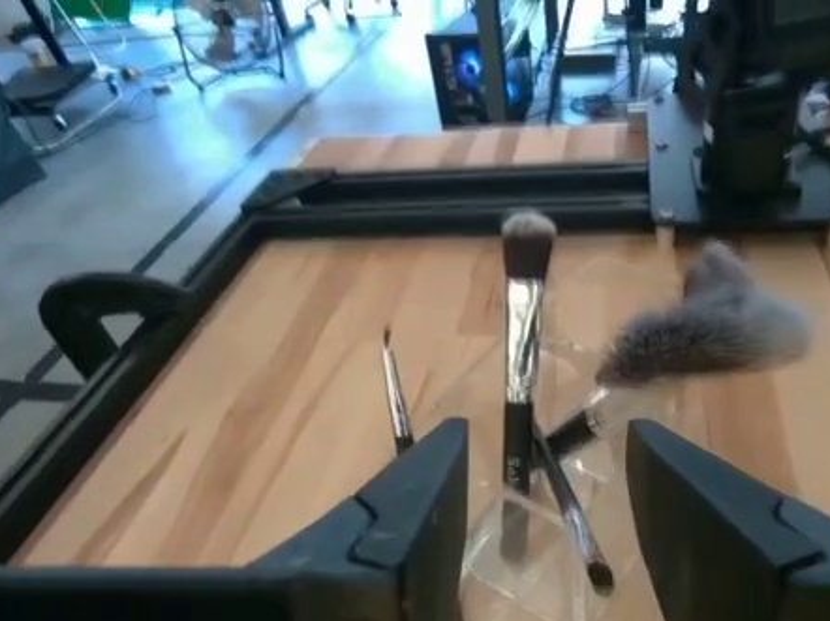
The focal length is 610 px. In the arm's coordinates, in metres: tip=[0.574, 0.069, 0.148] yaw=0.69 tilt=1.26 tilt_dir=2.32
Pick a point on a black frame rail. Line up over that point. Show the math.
Black frame rail: pixel (457, 188)
Where the gripper would land: below the image
Offset right in the image ≈ -0.062 m
Offset up in the image ≈ 0.382 m
Image right, in the arm's axes = (cos(yaw), sin(yaw)) = (cos(0.69), sin(0.69)) = (0.771, 0.637)
Image up, in the arm's axes = (-sin(yaw), cos(yaw)) = (-0.637, 0.771)
Move = offset right · image right + offset up · image up = -0.062 · (0.771, 0.637) + 0.382 · (-0.637, 0.771) = (-0.291, 0.255) m
New position = tip + move = (0.574, 0.069) + (-0.291, 0.255) = (0.283, 0.324) m
Length of the move = √((-0.291)² + 0.255²) = 0.387 m
Lined up before moving (within 0.02 m)? 0.387 ≥ 0.02, so no
